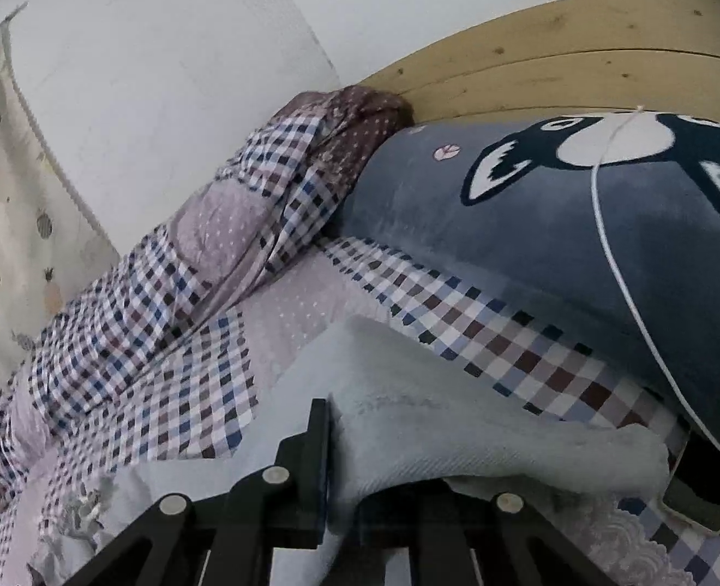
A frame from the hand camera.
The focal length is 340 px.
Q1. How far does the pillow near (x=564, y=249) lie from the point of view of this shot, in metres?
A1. ~0.282 metres

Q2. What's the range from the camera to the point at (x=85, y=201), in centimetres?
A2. ~90.1 centimetres

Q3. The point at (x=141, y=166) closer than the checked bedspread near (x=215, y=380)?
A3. no

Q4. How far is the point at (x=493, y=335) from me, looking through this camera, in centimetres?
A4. ~39.5 centimetres

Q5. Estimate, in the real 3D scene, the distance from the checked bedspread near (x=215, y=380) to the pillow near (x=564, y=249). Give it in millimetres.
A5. ~576 millimetres

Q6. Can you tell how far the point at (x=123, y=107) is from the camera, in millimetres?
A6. ~862 millimetres

